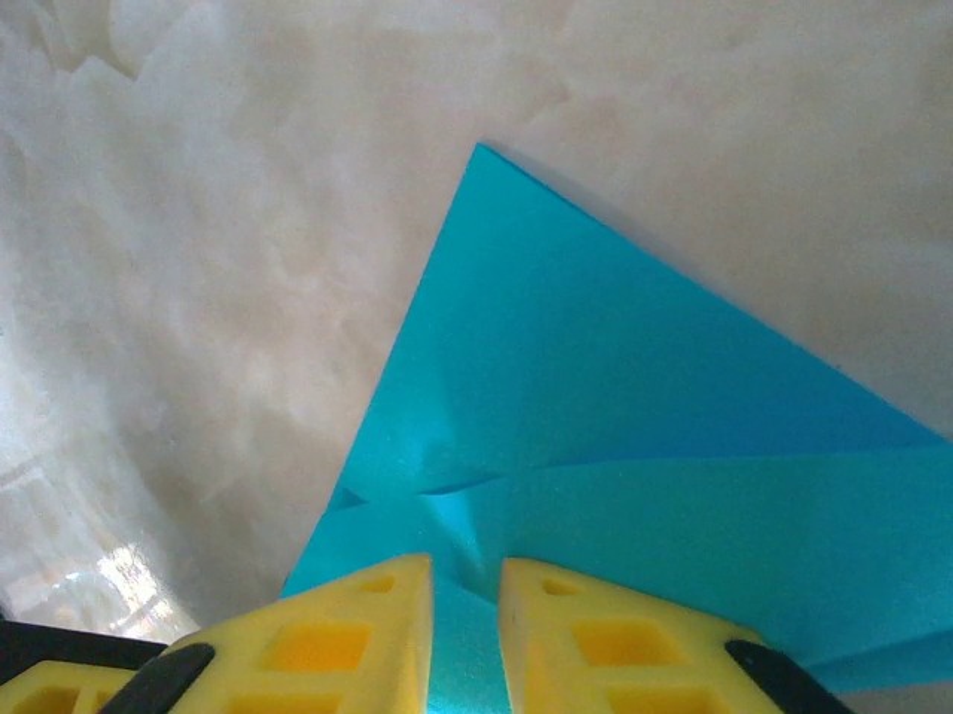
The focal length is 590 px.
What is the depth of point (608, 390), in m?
0.071
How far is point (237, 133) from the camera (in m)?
0.102
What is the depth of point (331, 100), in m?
0.088
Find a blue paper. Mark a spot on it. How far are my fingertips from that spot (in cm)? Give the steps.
Where the fingertips would meet: pixel (480, 584), depth ≈ 9.3 cm
Blue paper: pixel (581, 412), depth ≈ 7.3 cm
Forward = object depth - fingertip depth = 7.3 - 9.3 = -2.0 cm
Right of the fingertips ≈ 1.2 cm
Down from the fingertips ≈ -2.9 cm
Total distance = √(forward² + right² + down²) = √((-2.0)² + 1.2² + (-2.9)²) = 3.7 cm
